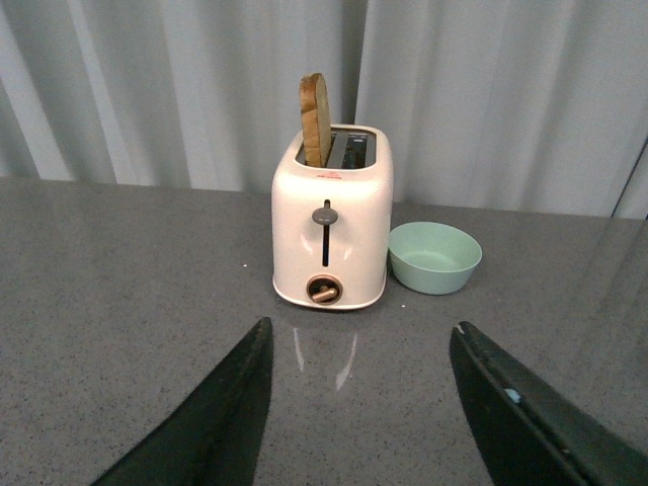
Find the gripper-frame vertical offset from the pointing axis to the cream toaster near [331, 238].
12.3 centimeters down
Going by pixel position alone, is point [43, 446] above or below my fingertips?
below
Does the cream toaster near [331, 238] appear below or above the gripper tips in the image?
above
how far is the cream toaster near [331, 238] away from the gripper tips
30.2 centimeters
